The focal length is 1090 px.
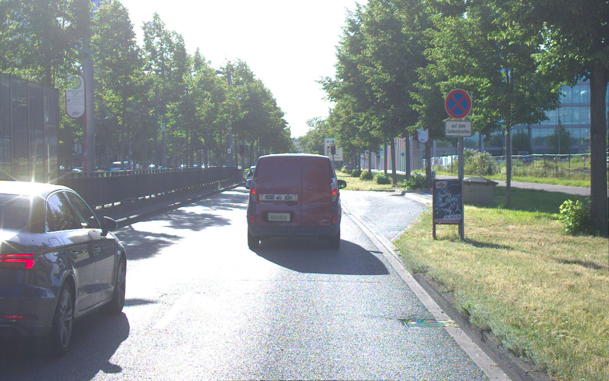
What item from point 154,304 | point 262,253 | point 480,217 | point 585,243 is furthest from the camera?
point 480,217

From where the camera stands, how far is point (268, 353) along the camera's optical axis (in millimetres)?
9225

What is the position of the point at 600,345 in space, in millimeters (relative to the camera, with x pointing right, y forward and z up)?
(2231, 8125, -1180)

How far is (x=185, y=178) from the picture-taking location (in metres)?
43.5

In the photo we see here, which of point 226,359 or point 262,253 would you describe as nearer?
point 226,359

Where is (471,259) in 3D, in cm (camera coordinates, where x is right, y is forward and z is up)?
(250, 1604, -107)

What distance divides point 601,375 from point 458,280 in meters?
5.78

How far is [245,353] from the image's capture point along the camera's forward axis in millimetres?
9124

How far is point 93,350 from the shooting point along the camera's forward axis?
9.16 metres

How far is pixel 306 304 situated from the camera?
12.4 metres

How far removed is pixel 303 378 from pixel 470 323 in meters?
3.10

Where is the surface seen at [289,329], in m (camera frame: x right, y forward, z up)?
(-0.12, 10.46, -1.36)

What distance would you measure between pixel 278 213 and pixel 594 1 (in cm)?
679

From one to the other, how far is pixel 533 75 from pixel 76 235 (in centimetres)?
2062

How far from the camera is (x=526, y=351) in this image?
27.2 feet

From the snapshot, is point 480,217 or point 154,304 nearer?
point 154,304

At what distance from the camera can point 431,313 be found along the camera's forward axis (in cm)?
1178

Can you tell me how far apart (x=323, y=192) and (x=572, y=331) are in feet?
34.5

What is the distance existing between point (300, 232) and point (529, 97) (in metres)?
14.8

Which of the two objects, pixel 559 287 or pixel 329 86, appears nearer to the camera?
pixel 559 287

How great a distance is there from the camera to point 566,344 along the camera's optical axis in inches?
328

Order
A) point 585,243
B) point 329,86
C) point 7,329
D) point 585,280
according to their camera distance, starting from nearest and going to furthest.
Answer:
point 7,329
point 585,280
point 585,243
point 329,86

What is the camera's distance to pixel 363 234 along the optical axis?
2404 centimetres
